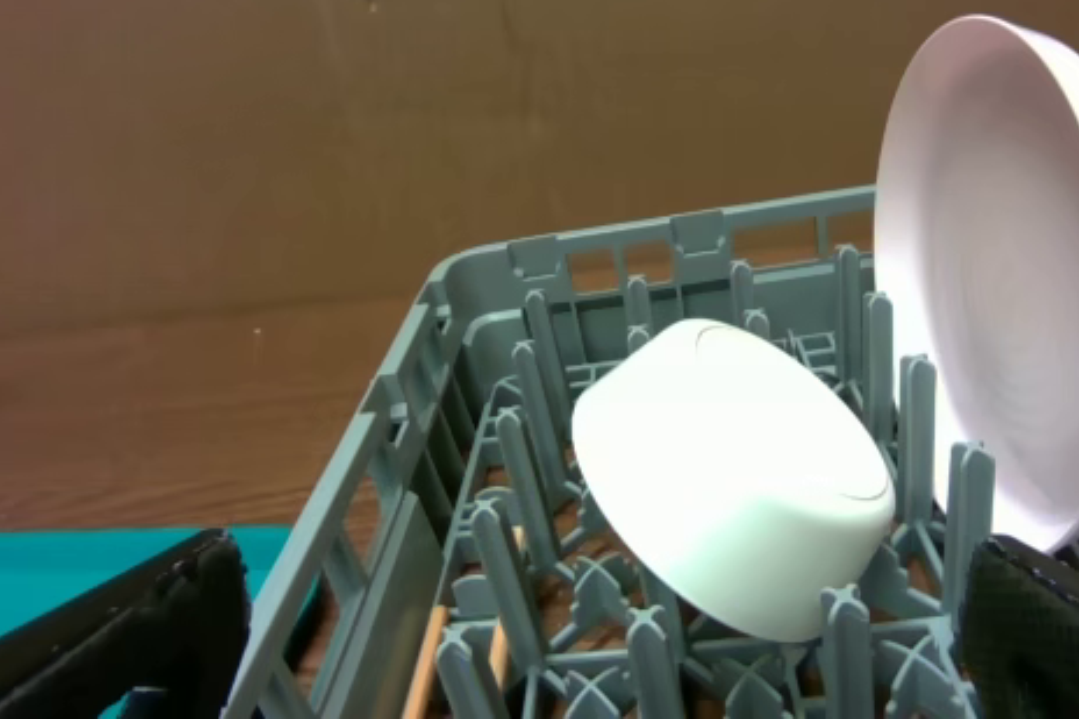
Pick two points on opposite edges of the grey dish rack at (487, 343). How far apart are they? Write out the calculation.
Actual size ~ 22.1 cm
Edges: (336, 452), (984, 452)
Size in the image = 984 - 336 = 648 px
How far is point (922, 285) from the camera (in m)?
0.343
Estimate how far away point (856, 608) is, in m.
0.189
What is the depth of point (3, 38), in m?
0.610
